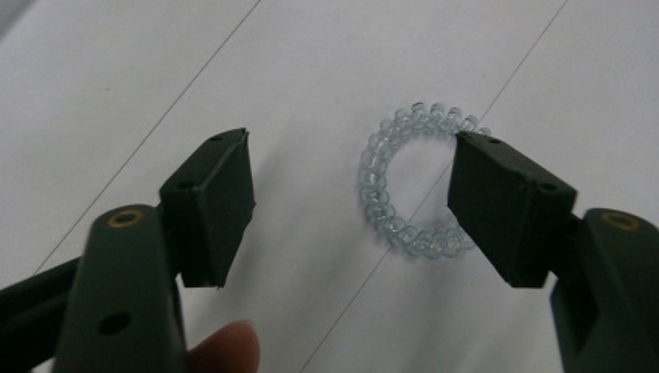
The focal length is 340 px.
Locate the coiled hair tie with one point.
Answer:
(412, 187)

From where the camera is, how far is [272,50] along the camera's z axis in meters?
0.122

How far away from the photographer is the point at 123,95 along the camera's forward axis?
117mm

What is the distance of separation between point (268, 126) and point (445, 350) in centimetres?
10.2

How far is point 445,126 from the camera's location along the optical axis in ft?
0.411

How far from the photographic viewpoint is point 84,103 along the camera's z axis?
116 millimetres

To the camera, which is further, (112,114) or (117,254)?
(112,114)

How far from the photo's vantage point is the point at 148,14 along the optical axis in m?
0.119

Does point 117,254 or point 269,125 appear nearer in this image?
point 117,254

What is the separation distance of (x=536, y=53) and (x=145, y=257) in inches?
5.83

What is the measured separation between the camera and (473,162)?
93 millimetres

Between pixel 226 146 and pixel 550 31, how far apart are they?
132 mm

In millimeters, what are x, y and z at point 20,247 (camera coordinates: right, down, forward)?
(-103, 20, 112)

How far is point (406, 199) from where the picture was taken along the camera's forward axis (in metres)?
0.123

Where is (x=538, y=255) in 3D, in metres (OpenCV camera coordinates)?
(0.047, 0.016, 0.075)

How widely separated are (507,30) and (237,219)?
123 mm

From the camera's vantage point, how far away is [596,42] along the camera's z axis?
132 mm
